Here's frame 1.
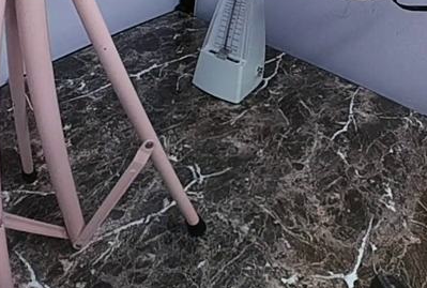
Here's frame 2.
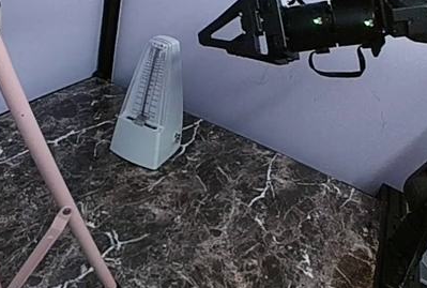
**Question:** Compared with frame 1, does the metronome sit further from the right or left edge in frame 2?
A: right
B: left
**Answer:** A

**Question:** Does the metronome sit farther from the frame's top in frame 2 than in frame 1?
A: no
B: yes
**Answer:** B

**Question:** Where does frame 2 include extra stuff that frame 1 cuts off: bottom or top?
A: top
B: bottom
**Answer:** A

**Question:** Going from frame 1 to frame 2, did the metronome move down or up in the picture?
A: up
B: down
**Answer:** B

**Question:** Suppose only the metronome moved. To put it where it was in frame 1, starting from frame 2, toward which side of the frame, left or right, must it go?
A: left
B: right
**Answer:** B

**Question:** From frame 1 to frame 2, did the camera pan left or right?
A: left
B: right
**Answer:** B

